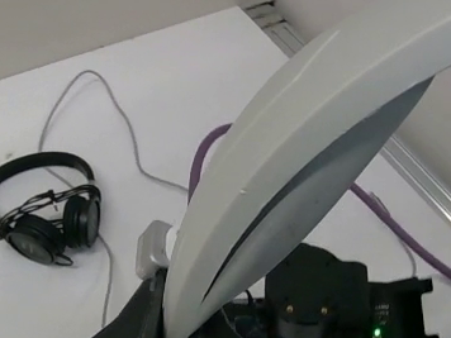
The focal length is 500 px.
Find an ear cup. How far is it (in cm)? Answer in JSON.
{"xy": [36, 238], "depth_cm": 59.6}
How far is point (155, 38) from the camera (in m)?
0.877
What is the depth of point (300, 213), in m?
0.101
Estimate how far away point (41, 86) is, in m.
0.784
